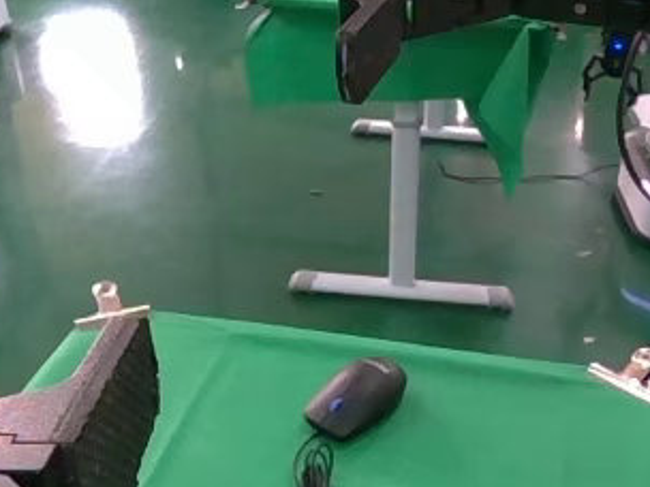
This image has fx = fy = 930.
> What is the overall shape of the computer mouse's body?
A rounded, elongated oval
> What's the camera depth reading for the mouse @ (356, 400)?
81 centimeters
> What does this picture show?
A black computer mouse with a bundled cord lies on a table covered in green cloth, with dark gripper parts at the edges and another green-draped table standing on a shiny green floor behind it.
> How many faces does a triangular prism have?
A triangular prism has five faces.
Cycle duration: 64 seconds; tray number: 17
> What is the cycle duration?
64 seconds
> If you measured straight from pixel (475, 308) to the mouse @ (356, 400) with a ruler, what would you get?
155 centimeters
